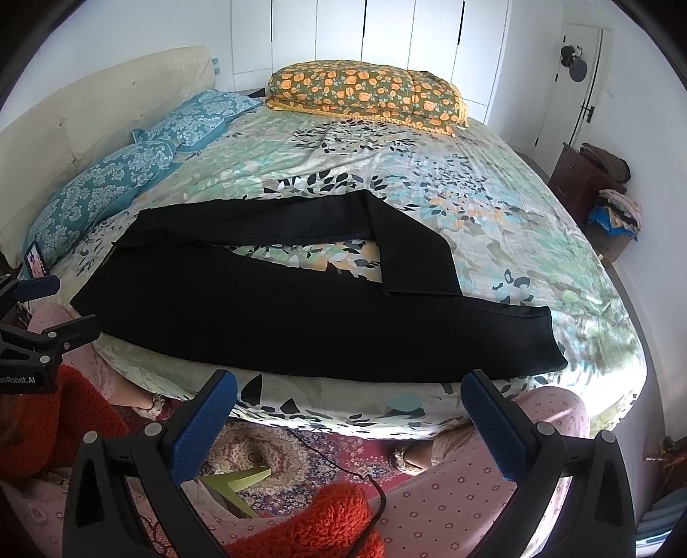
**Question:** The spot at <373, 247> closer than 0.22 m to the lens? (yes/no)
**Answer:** no

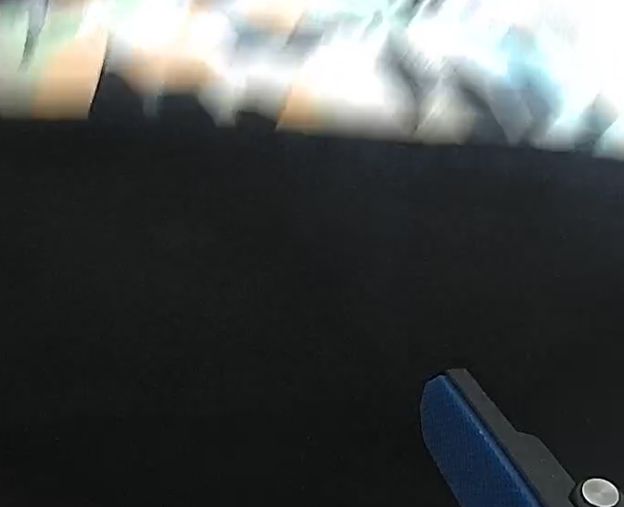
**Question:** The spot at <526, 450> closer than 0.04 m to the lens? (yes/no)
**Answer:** no

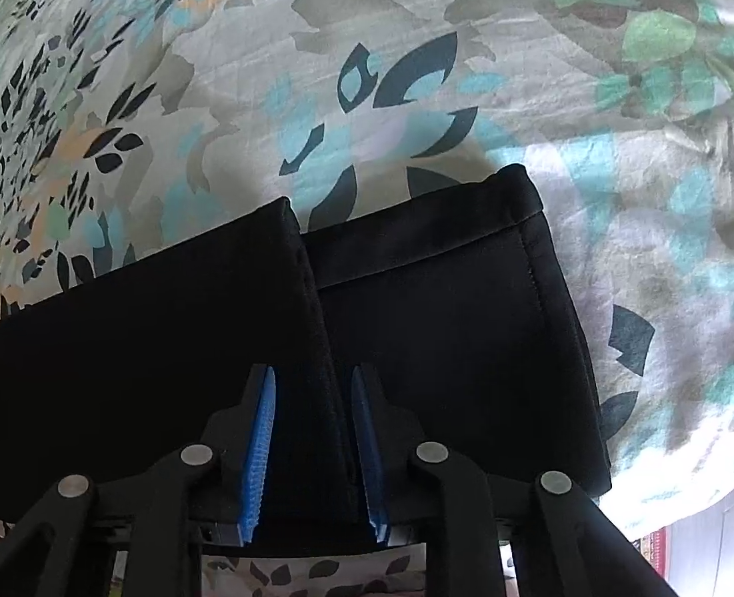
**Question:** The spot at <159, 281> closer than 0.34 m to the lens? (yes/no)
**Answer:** yes

